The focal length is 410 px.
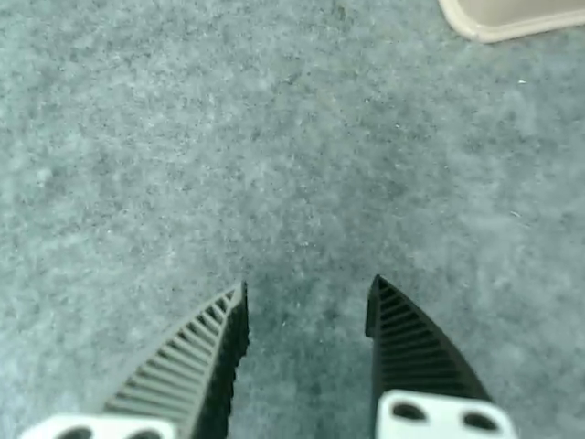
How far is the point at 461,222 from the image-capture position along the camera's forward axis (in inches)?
5.87

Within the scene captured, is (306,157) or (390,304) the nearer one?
(390,304)

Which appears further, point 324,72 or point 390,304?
point 324,72

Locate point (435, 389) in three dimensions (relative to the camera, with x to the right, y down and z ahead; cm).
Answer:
(3.0, 3.4, 8.2)

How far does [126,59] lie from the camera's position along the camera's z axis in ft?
0.511

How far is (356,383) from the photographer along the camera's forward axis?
139 millimetres

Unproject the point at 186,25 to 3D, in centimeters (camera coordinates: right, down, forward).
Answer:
(-3.7, -7.2, 16.0)

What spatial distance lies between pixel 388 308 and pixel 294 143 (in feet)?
0.227

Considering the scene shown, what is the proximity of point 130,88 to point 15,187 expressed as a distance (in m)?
0.052

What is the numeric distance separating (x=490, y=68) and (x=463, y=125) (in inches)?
1.06

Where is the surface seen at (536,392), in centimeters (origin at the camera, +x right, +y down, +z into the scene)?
(8.6, 6.1, 14.2)

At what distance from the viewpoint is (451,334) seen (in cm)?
14.2

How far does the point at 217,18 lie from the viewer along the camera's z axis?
6.34 inches

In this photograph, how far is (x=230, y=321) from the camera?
0.347 feet

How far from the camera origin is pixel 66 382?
0.131 meters

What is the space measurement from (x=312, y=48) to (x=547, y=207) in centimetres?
10.5

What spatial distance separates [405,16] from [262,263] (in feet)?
0.365

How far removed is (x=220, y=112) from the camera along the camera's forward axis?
0.500 ft

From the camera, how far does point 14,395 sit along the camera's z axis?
5.08 inches

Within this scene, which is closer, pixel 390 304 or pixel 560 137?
pixel 390 304

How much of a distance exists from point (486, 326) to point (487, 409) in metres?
0.077
